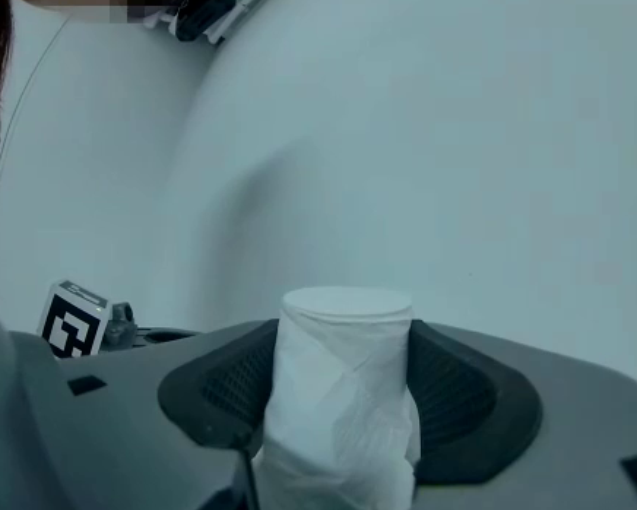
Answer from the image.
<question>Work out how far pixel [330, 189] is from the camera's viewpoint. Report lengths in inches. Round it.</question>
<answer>Around 9 inches.</answer>
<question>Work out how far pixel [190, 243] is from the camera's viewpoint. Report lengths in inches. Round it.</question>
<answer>Around 20 inches.</answer>
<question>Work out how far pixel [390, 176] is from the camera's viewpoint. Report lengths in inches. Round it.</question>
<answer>Around 7 inches.</answer>
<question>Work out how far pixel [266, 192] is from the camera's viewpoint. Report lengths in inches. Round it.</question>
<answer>Around 12 inches.</answer>
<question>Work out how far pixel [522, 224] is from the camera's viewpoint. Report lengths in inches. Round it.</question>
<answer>Around 4 inches.</answer>
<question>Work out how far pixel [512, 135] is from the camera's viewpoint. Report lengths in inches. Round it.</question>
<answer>Around 4 inches.</answer>
